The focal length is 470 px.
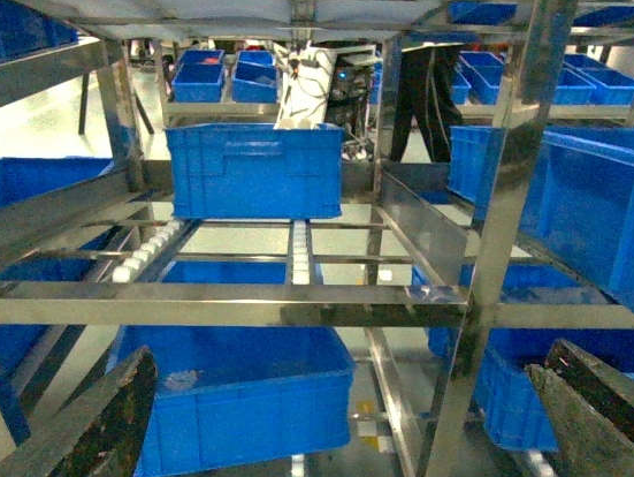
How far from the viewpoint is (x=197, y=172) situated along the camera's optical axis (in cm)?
84.2

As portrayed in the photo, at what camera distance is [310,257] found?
0.754m

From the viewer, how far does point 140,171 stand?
1142mm

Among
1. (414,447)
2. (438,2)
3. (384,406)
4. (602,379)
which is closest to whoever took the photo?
(602,379)

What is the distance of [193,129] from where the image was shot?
2.712ft

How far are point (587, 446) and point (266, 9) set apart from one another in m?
0.778

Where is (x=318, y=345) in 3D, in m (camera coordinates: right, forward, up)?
(0.002, 1.002, -0.232)

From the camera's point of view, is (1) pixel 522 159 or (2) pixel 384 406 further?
(2) pixel 384 406

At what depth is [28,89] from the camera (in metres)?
0.794

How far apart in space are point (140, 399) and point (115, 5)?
0.815 meters

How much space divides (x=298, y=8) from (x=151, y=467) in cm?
77.4

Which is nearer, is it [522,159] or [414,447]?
[522,159]

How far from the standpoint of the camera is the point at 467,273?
0.593 metres

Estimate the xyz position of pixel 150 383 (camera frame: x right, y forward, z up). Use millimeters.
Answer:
(-35, 95, -30)

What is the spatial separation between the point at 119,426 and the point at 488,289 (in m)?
0.537

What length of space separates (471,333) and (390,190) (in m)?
0.527

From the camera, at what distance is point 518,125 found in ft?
1.536

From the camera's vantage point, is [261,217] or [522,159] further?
[261,217]

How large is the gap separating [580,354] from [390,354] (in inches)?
43.08

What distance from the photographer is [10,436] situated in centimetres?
64.5

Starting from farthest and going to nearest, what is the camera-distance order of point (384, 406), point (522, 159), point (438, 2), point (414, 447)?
1. point (384, 406)
2. point (414, 447)
3. point (438, 2)
4. point (522, 159)

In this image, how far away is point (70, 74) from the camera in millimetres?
910

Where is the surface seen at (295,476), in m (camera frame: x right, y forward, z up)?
(-0.039, 0.796, -0.417)
